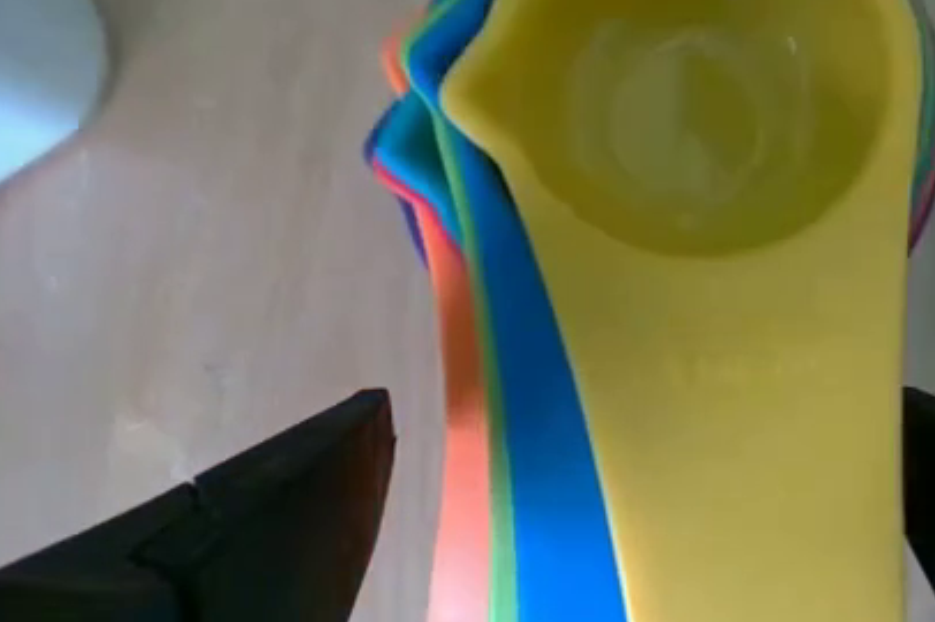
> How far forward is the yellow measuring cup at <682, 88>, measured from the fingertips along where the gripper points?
Approx. 1.9 centimetres
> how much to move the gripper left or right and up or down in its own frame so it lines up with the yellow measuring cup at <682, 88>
Right: 0.8 centimetres, up: 4.5 centimetres
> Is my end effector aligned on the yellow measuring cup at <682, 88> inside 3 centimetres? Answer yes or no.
No
